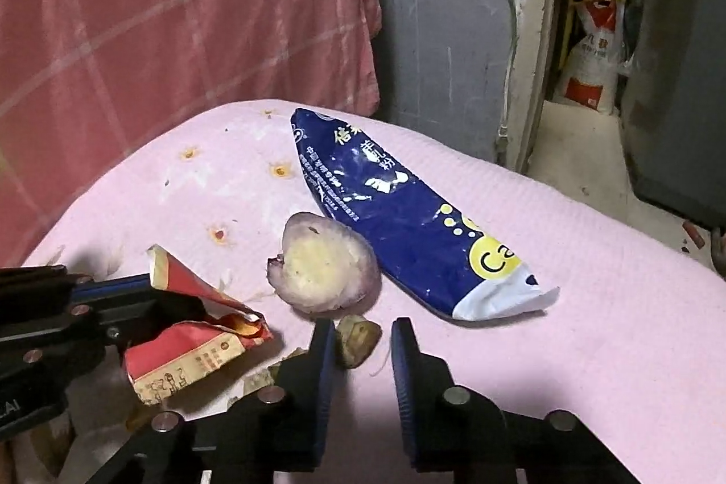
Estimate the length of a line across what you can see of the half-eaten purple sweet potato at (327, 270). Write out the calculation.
Physical size ≈ 4.2 cm
Edges: (306, 317), (347, 227)
Apparent size = sqrt((347 - 306)^2 + (317 - 227)^2) = 99 px
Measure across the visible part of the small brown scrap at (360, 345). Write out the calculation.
Physical size ≈ 1.8 cm
Edges: (357, 315), (362, 364)
Apparent size = sqrt((362 - 357)^2 + (364 - 315)^2) = 49 px
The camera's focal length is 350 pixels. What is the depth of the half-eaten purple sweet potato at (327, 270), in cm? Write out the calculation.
Depth = focal length * physical size / apparent size = 350 * 4.2 / 99 = 14.8 cm
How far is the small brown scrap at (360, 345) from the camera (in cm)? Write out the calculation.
Depth = focal length * physical size / apparent size = 350 * 1.8 / 49 = 12.9 cm
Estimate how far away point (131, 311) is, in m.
0.097
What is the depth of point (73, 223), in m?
0.183
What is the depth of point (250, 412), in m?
0.070
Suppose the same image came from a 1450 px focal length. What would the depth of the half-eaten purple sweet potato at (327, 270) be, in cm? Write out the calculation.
Depth = focal length * physical size / apparent size = 1450 * 4.2 / 99 = 61.5 cm
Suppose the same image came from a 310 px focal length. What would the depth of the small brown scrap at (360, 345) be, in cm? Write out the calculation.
Depth = focal length * physical size / apparent size = 310 * 1.8 / 49 = 11.4 cm
